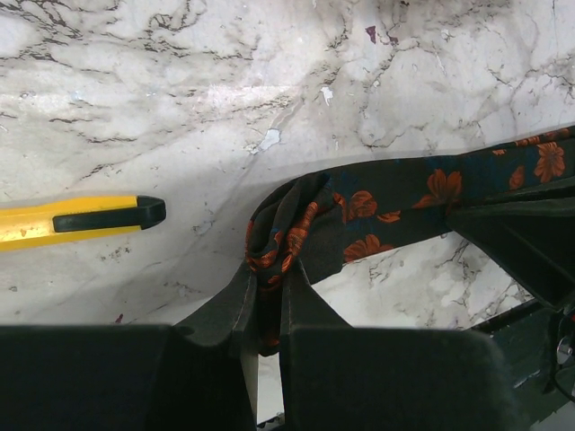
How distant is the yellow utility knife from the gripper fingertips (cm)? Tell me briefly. Close to 7.7 cm.
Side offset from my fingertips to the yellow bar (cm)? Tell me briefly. My estimate is 8.5 cm left.
